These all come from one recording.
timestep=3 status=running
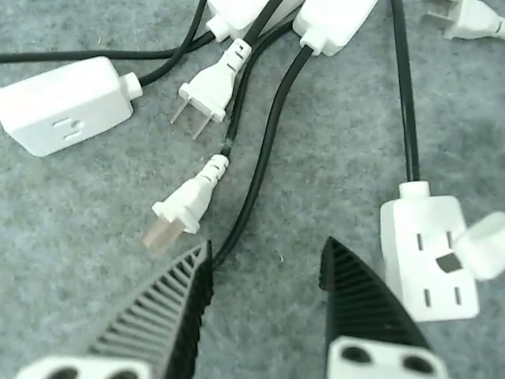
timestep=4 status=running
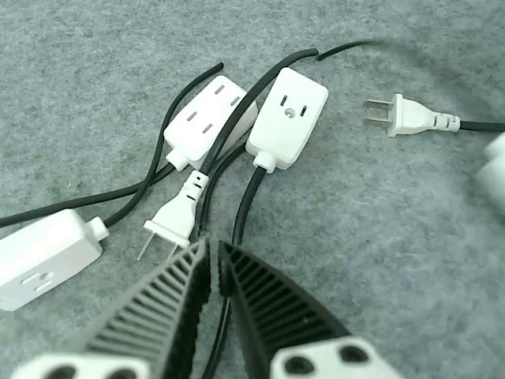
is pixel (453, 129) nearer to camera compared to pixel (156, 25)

Yes.

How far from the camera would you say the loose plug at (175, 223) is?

0.161 metres.

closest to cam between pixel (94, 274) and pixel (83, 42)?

Pixel (94, 274).

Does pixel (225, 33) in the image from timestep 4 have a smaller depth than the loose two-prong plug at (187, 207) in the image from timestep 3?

No.

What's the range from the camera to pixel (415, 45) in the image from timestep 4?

0.201 metres.

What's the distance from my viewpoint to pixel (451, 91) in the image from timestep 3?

0.161 metres.

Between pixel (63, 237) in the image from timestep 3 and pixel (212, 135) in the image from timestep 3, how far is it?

0.072 metres.

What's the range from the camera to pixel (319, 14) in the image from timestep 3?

0.159 metres.

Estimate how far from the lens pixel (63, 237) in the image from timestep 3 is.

0.141 metres.

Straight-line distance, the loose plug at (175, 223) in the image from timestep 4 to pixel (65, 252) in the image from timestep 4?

0.045 metres.

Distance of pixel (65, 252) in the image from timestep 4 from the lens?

0.145 metres.

